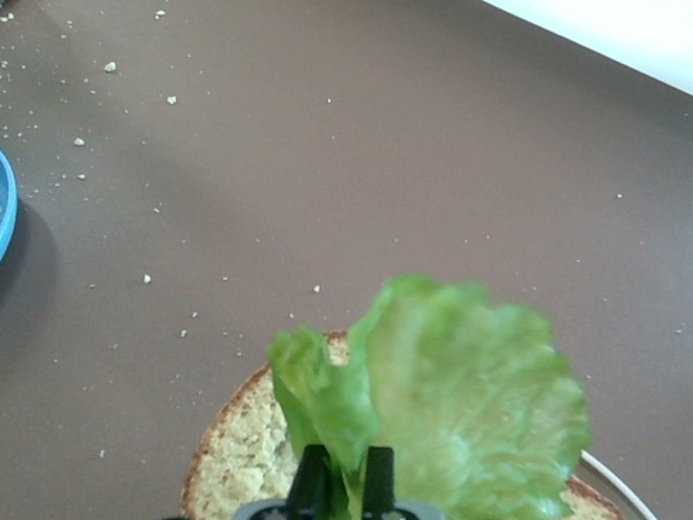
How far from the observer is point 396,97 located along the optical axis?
0.41m

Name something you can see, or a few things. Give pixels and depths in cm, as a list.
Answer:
- leaf (455, 399): 16.0 cm

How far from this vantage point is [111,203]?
0.35m

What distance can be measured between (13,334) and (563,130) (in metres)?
0.36

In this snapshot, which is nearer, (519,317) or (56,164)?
(519,317)

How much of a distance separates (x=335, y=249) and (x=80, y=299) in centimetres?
14.1

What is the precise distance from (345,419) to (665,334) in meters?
0.21

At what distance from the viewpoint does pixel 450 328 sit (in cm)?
16.7

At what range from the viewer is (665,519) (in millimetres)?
219

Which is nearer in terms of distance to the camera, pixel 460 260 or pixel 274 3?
pixel 460 260

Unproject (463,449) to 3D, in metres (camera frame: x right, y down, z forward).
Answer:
(0.034, 0.055, 0.155)

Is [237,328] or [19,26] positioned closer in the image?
[237,328]

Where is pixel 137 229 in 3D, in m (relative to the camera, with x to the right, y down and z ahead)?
(-0.124, -0.018, 0.338)

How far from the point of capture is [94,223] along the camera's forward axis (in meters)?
0.34

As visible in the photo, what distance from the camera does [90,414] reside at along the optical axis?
0.863 ft

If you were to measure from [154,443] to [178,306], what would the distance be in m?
0.08

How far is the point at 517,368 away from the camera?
0.17 meters

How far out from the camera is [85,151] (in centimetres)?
38.5
